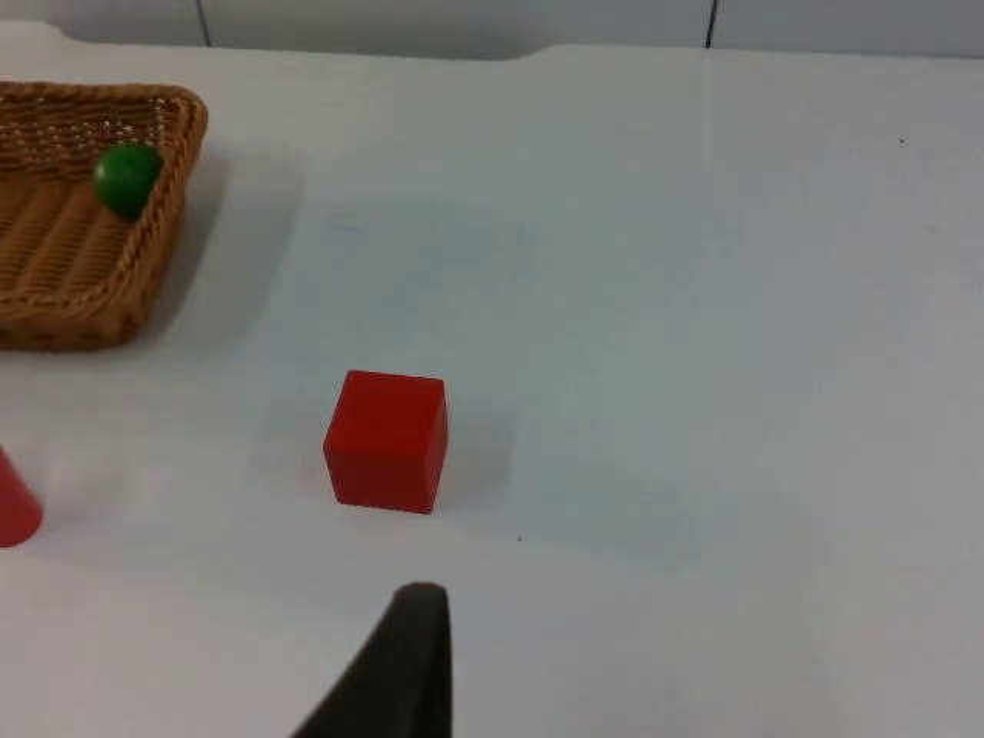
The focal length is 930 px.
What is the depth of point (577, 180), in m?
0.63
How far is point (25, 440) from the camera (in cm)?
49.2
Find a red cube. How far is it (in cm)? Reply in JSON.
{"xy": [386, 440], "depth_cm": 42.4}
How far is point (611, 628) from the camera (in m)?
0.42
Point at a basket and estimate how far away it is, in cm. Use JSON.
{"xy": [174, 185], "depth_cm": 52.6}
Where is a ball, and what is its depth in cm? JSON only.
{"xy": [128, 176], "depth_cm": 55.3}
